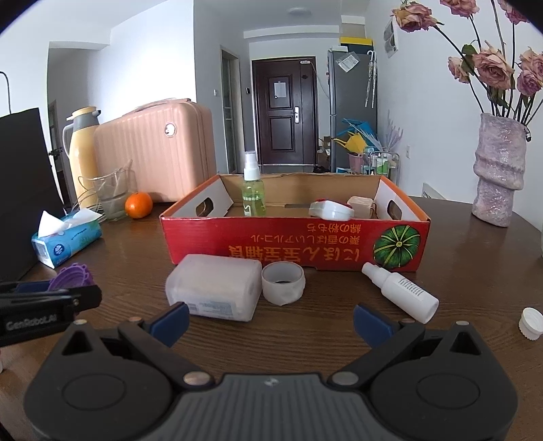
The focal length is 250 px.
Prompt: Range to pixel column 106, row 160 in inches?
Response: 20.2

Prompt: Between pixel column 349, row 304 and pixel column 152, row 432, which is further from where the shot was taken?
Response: pixel column 349, row 304

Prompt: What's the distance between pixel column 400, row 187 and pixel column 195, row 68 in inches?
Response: 95.3

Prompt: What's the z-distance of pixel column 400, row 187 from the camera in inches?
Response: 69.7

